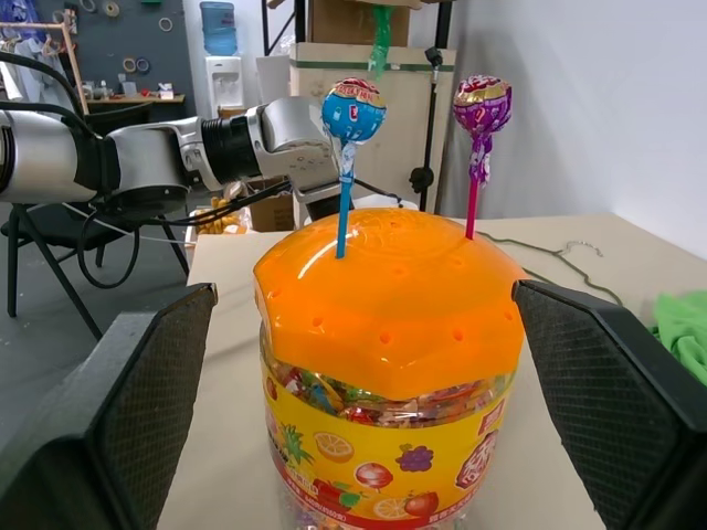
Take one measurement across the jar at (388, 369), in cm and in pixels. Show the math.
True size ≈ 12.2 cm
Edges: (262, 369), (515, 369)
Size in the image = 515 − 262 = 253 px
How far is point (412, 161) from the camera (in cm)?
117.2
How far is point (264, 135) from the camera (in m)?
0.367
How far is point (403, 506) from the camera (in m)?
0.218
